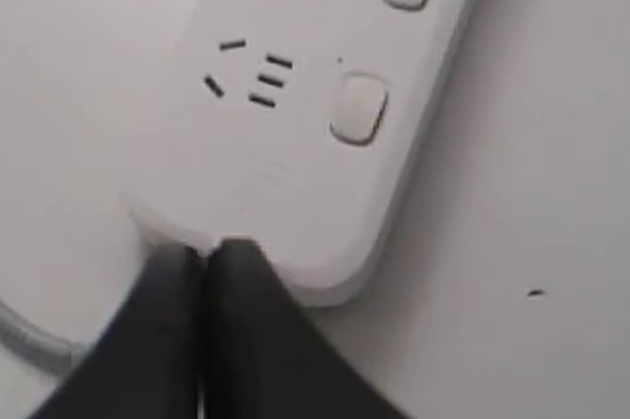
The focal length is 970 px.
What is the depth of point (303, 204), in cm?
24.5
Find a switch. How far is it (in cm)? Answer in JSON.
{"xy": [362, 101], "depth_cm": 25.4}
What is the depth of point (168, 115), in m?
0.262
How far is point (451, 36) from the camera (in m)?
0.261
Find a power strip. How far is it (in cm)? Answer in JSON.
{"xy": [309, 68], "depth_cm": 26.1}
